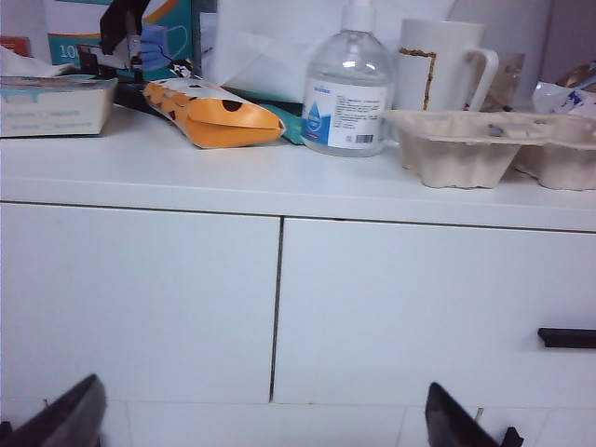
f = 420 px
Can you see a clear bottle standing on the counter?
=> Yes, there is one.
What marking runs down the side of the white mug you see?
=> A brown streak runs down the side of the mug.
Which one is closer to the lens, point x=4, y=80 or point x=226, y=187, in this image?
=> Point x=226, y=187
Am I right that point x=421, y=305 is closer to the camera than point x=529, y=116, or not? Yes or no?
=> Yes
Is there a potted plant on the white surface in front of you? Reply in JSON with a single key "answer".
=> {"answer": "no"}
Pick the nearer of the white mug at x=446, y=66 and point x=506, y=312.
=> Point x=506, y=312
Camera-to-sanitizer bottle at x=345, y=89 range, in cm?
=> 36.7 centimeters
